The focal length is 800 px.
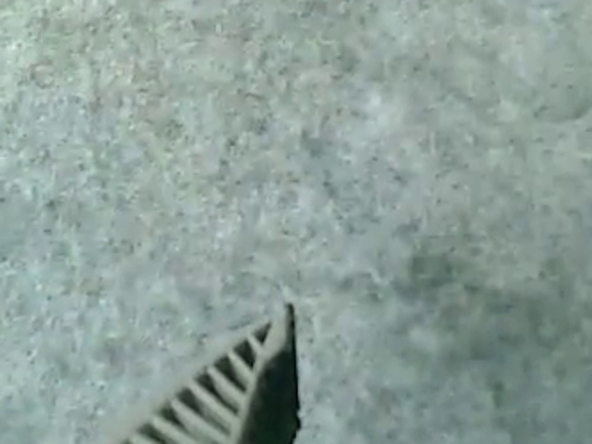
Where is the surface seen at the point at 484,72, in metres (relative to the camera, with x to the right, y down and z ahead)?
(0.034, -0.027, 0.144)

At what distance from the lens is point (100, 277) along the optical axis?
0.556ft

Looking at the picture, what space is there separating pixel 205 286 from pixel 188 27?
54 mm

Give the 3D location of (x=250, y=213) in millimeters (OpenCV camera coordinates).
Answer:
(-9, -2, 159)

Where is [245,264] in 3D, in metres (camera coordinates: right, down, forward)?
(-0.010, 0.008, 0.157)

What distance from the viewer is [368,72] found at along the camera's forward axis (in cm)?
15.3

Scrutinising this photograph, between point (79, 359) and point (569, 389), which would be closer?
point (569, 389)

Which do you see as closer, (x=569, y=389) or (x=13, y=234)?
(x=569, y=389)

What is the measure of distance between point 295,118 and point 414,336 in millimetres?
48

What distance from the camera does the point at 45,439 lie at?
17.0 cm

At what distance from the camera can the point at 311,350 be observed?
150mm

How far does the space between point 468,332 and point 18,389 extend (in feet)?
0.311

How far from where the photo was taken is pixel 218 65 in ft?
0.544

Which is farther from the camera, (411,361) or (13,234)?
(13,234)

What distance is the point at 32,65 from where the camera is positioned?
0.600 ft

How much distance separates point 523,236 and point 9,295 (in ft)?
0.355

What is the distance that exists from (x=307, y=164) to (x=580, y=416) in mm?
67

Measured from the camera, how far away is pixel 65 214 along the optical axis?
0.175 metres

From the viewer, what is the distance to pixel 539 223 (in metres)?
0.137

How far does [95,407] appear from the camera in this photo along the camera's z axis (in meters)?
0.166

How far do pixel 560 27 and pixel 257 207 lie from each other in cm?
6.6
